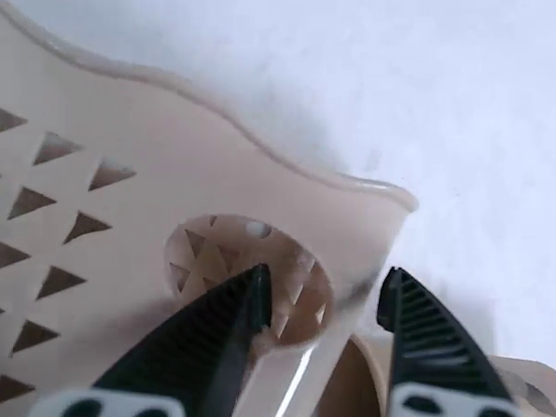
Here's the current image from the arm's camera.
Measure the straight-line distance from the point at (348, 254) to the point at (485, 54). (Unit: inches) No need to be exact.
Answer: 5 in
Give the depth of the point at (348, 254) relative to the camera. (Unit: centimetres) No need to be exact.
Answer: 14 cm
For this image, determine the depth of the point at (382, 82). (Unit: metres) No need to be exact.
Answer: 0.20 m
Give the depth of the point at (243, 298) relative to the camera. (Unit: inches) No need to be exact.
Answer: 4 in
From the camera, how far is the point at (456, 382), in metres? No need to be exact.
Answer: 0.08 m
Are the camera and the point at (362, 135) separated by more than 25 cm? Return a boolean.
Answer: false
